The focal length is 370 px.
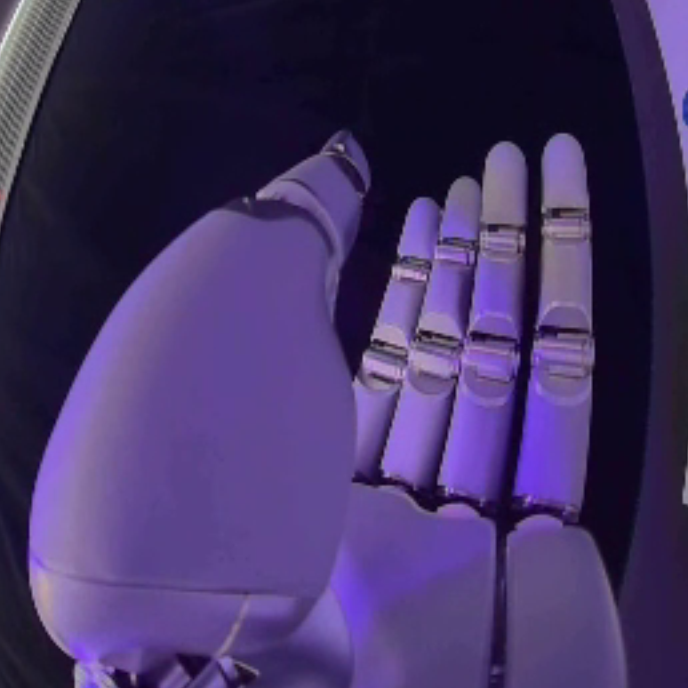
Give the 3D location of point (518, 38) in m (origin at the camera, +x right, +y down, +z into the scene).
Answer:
(0.369, -0.471, 0.580)

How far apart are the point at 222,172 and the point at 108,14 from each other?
88.6 cm

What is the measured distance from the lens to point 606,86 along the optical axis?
1.759ft

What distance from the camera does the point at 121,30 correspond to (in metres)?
0.839

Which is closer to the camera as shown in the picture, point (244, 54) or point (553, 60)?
point (553, 60)

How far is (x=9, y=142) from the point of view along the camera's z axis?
33.07 inches

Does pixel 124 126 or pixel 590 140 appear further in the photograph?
pixel 124 126

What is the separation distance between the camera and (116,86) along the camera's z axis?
0.798 m

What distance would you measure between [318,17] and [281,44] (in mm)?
100

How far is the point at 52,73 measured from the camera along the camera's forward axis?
3.008 ft

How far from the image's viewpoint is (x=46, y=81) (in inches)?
36.05

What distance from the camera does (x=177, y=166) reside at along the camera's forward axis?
0.702m

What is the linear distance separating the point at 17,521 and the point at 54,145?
912 millimetres

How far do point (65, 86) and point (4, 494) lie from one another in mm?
1080

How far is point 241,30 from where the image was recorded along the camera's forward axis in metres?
0.717

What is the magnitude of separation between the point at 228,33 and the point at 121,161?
0.377m

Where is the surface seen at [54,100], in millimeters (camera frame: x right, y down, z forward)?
(-1004, -649, 879)

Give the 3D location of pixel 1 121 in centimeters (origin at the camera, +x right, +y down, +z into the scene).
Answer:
(-119.8, -58.0, 80.0)

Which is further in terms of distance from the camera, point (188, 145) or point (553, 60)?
point (188, 145)

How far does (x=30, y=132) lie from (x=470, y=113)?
141.5cm

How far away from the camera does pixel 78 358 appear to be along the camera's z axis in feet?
2.300
